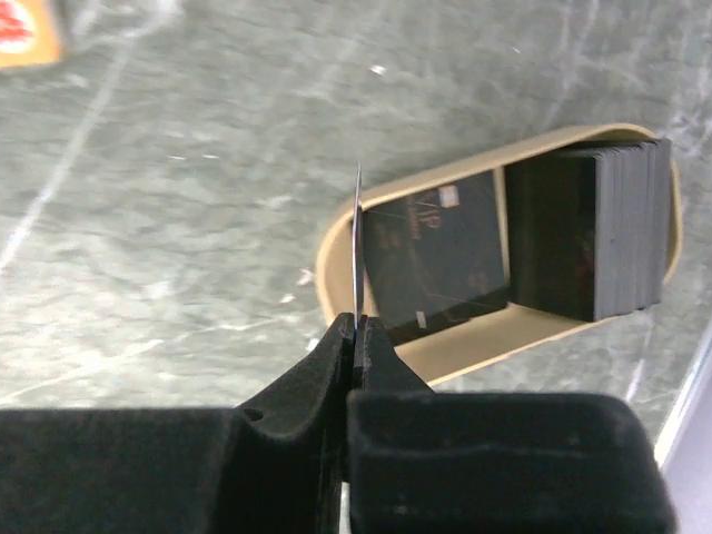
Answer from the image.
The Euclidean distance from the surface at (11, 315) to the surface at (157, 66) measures 5.8 in.
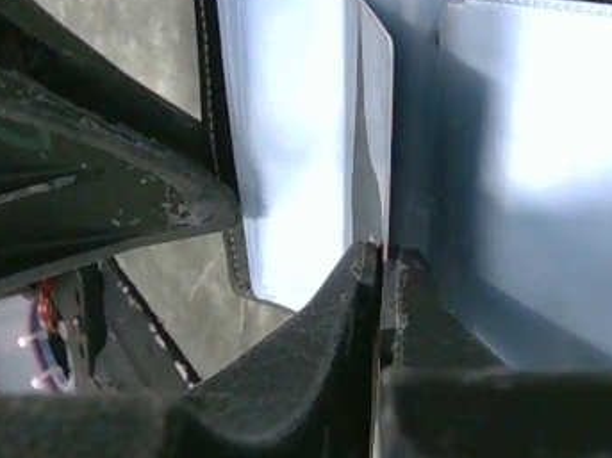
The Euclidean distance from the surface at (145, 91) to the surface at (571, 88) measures 5.1 in.
